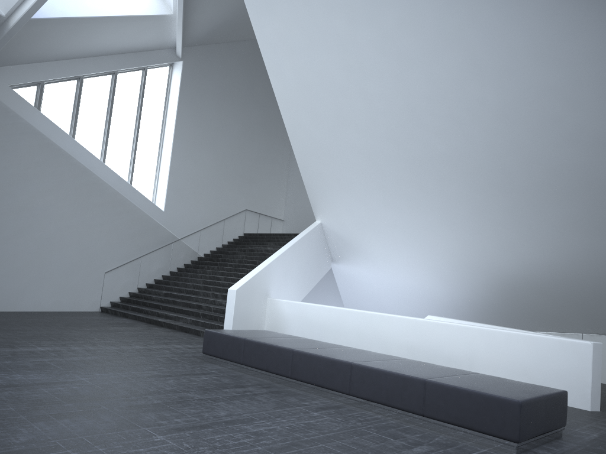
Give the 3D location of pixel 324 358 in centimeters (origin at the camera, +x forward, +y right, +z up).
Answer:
(750, 31, -188)

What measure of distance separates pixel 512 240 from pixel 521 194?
5.03 feet

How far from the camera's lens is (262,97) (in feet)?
82.0

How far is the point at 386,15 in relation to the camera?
32.4ft

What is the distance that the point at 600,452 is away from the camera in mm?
5981

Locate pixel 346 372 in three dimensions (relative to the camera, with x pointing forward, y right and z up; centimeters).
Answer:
(719, 60, -199)

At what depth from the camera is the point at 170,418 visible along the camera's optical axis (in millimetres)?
5652

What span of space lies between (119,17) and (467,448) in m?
14.7

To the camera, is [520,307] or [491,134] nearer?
[491,134]

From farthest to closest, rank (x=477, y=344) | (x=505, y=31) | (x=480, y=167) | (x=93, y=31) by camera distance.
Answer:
(x=93, y=31)
(x=480, y=167)
(x=477, y=344)
(x=505, y=31)

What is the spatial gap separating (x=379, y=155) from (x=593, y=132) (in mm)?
5309

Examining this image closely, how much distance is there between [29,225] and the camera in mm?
14906

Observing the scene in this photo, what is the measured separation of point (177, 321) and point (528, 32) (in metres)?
11.1

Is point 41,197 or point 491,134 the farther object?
point 41,197

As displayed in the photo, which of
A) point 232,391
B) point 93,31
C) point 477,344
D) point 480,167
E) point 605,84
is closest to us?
point 232,391

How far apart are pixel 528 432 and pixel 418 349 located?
5.04 meters

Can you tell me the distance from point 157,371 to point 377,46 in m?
7.42

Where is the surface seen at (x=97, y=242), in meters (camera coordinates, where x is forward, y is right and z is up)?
(16.99, -6.64, -0.49)

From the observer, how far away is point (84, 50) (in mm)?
15887

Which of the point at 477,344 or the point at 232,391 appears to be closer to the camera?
the point at 232,391

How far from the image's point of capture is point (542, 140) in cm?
946

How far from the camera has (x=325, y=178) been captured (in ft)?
51.6

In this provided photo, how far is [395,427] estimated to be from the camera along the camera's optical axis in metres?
6.18
